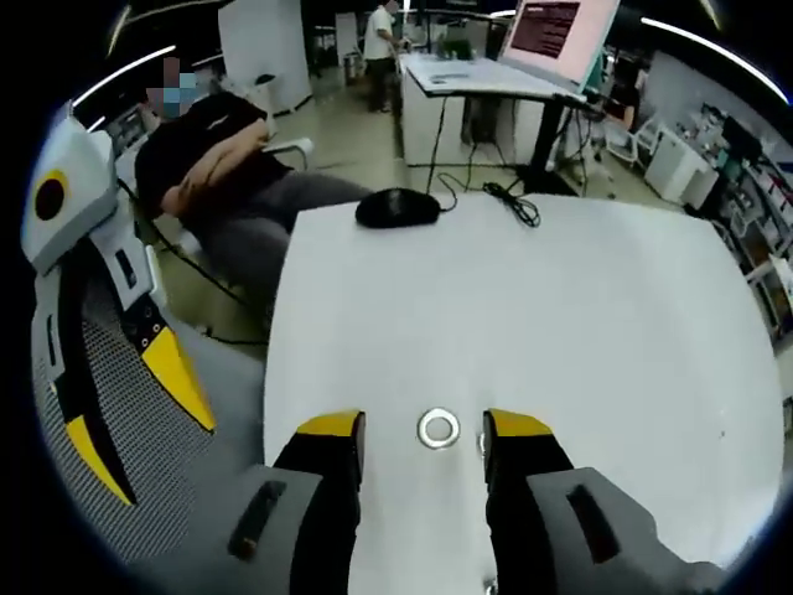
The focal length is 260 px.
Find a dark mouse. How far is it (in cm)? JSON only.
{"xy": [397, 207], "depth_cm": 32.8}
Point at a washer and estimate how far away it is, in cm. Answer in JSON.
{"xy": [438, 429], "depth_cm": 20.2}
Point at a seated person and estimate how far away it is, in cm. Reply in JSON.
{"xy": [211, 161], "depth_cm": 54.7}
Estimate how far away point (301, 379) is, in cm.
22.8
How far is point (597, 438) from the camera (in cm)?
18.3
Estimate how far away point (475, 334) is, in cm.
25.4
